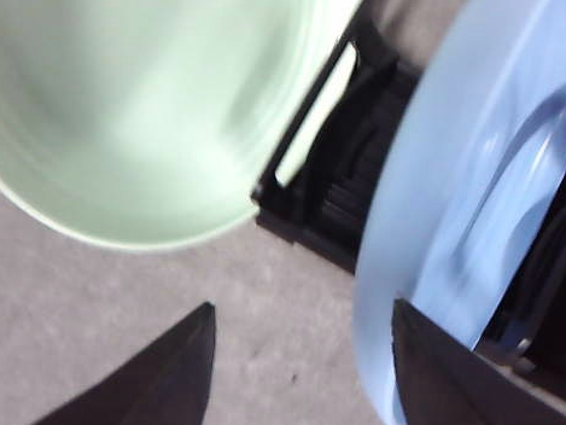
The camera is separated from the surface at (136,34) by 21.4 cm.
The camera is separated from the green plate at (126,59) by 21.6 cm.
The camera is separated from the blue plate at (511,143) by 23.4 cm.
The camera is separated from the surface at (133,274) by 28.7 cm.
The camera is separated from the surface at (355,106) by 28.0 cm.
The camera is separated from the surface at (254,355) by 29.1 cm.
